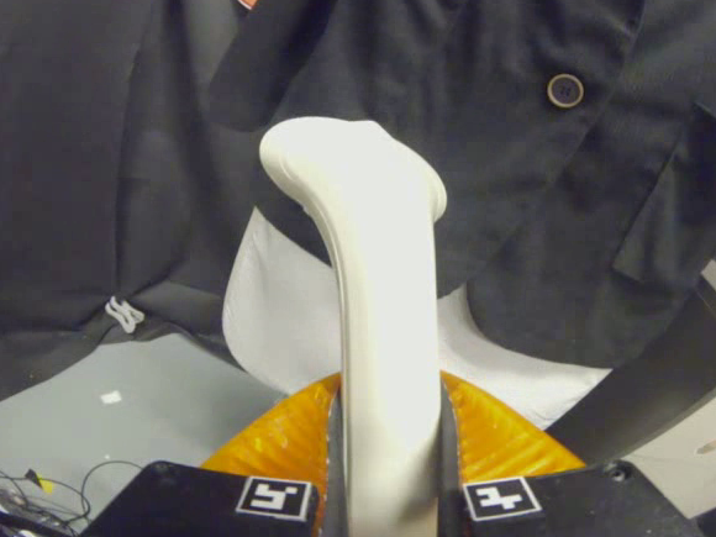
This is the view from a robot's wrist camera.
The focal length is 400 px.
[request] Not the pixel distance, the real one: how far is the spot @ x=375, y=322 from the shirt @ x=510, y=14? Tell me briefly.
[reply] It's about 19.3 centimeters.
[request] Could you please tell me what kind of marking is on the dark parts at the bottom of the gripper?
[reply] Black-and-white square marker patterns
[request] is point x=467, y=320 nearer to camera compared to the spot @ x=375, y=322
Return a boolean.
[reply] False
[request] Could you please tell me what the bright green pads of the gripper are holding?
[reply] The pads are orange, holding a white object
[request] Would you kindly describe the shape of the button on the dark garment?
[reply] The button is round.
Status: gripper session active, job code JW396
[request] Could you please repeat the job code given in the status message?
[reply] JW396
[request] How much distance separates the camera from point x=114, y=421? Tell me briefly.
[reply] Approximately 72.8 centimeters.
